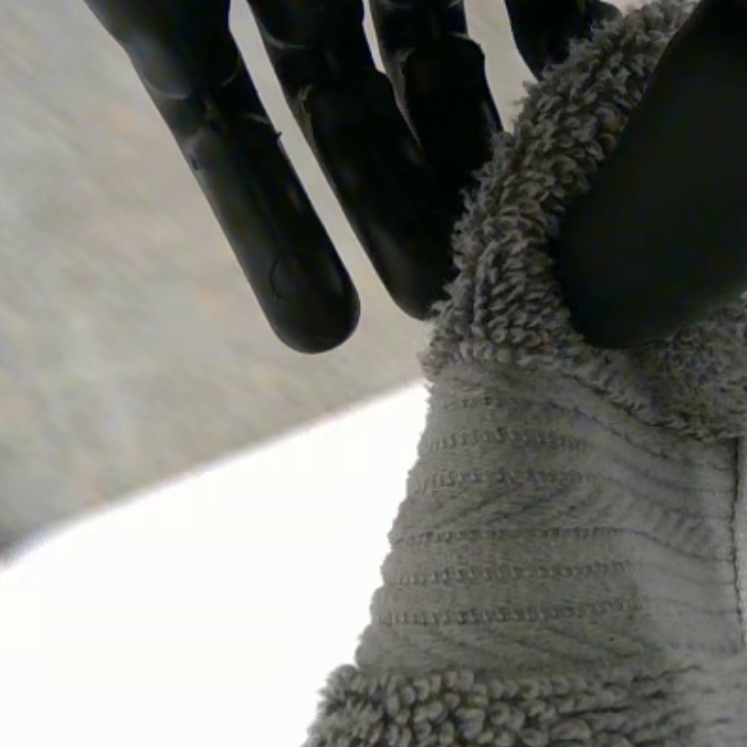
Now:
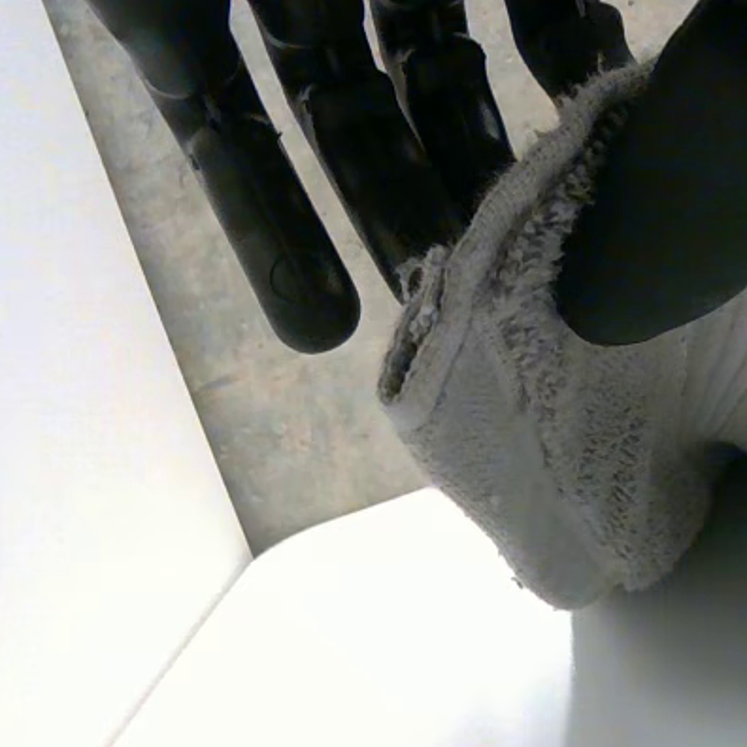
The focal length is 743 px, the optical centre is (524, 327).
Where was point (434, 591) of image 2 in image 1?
[164, 590]
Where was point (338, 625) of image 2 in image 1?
[82, 626]
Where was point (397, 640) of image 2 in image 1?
[131, 636]
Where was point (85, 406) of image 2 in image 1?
out of view
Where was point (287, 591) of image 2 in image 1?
[35, 596]
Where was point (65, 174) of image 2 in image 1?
out of view
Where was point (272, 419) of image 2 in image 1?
[7, 439]
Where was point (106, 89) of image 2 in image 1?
out of view
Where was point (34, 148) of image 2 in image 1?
out of view
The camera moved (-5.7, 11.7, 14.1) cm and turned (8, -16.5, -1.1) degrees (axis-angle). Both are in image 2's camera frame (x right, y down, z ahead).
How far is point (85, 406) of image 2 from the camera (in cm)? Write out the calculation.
Same point in image 1: out of view, so can't triangulate
Estimated depth ≈ 44.0 cm
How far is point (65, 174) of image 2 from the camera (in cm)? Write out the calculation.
Same point in image 1: out of view, so can't triangulate
Estimated depth ≈ 50.2 cm
